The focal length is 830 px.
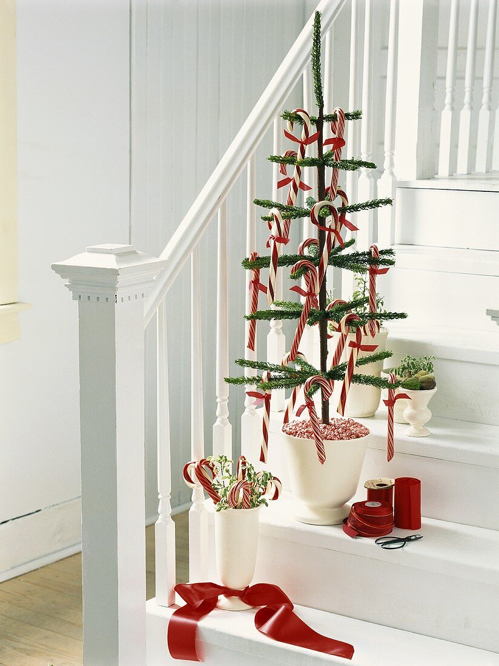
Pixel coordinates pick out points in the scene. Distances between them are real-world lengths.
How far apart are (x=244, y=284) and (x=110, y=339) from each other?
107 inches

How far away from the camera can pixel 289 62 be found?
2.30m

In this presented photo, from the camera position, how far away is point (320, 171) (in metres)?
2.11

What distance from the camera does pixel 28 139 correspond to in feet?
10.3

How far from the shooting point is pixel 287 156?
83.7 inches

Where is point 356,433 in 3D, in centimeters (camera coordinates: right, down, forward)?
(27, 25, 208)

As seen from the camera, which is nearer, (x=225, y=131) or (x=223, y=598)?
(x=223, y=598)

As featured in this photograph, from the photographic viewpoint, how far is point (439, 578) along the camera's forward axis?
6.43 ft

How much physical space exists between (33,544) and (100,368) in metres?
1.89

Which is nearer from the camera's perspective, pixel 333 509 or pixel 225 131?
pixel 333 509

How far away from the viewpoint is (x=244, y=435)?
2393mm

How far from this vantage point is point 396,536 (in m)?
2.06

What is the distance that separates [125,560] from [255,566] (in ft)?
1.95

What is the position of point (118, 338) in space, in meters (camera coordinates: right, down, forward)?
(-0.26, 0.01, 1.63)

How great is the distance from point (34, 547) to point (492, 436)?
1931 millimetres

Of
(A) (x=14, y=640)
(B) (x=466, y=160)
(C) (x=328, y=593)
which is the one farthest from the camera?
(B) (x=466, y=160)

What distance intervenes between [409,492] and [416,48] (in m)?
1.44

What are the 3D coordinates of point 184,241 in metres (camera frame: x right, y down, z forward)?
(-0.17, -0.24, 2.21)

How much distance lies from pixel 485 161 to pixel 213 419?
5.87 feet

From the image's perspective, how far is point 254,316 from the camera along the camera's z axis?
2.11m

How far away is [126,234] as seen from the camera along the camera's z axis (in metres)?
3.60

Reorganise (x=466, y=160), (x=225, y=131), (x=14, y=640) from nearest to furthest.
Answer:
(x=14, y=640)
(x=466, y=160)
(x=225, y=131)

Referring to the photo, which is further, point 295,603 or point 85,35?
point 85,35
